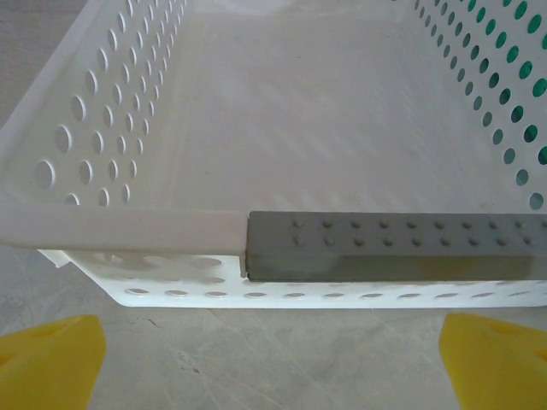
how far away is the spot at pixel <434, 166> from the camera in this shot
195 mm

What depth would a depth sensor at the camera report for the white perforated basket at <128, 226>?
72 mm

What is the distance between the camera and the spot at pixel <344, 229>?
72 mm

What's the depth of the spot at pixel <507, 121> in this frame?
178 mm

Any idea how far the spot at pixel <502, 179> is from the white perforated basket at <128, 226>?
190 mm

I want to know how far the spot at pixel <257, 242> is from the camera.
69 mm

